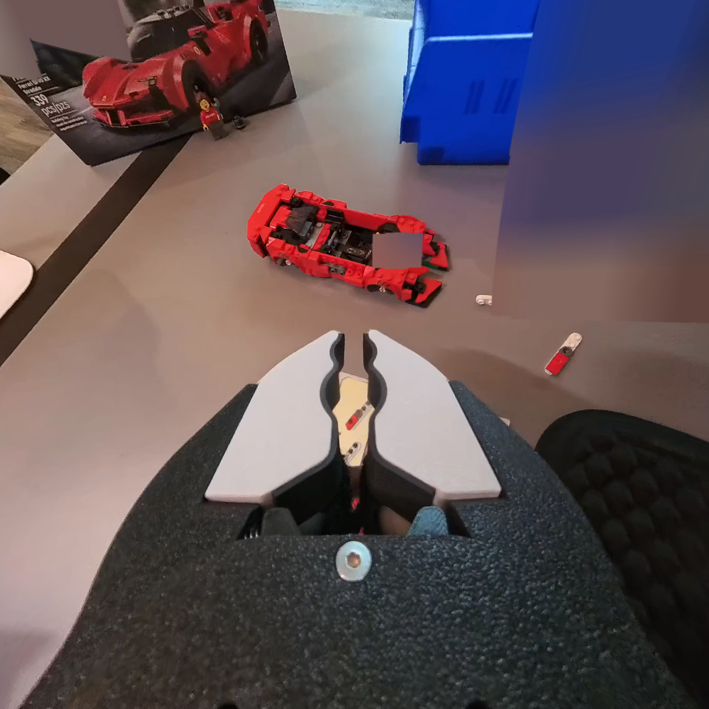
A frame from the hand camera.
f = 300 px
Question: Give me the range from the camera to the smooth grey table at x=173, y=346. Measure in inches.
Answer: 10.1 inches

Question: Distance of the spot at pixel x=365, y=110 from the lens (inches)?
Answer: 13.5 inches

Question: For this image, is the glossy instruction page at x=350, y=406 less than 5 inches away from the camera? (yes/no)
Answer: no

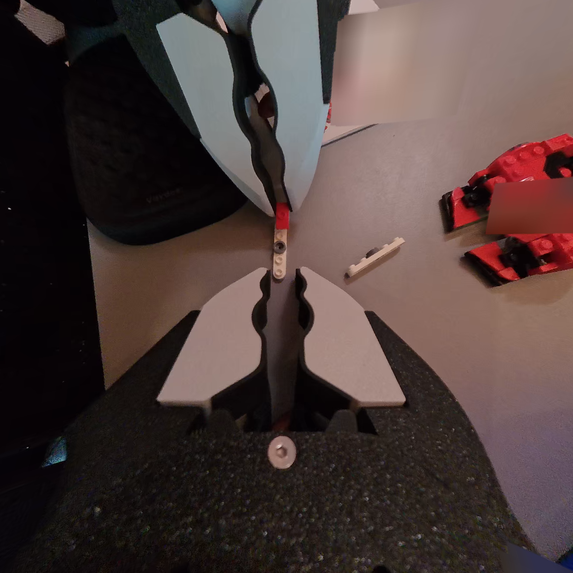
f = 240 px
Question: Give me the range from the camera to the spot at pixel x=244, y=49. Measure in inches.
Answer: 4.7 inches

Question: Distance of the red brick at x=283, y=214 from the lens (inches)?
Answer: 5.8 inches

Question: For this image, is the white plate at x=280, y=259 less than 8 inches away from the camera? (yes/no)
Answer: yes

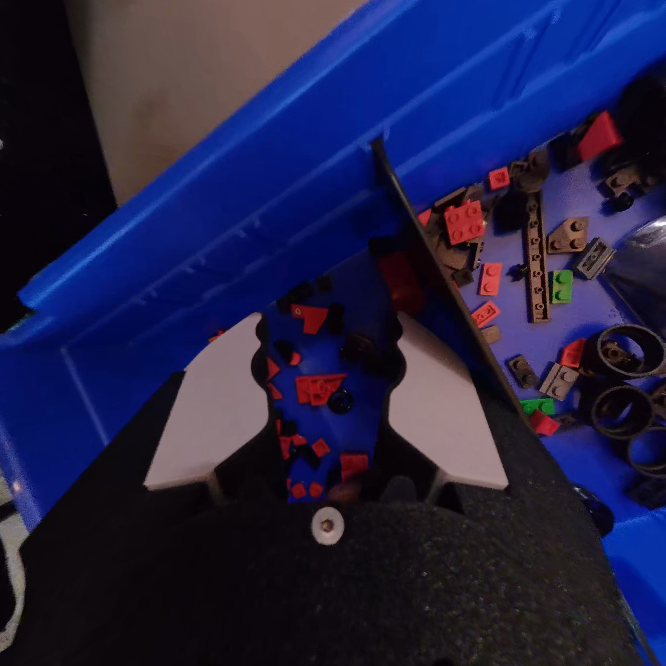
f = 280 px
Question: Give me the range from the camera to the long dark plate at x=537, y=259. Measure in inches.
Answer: 5.3 inches

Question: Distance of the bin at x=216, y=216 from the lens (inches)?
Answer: 3.2 inches

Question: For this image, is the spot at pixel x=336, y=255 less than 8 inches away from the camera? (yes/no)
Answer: yes

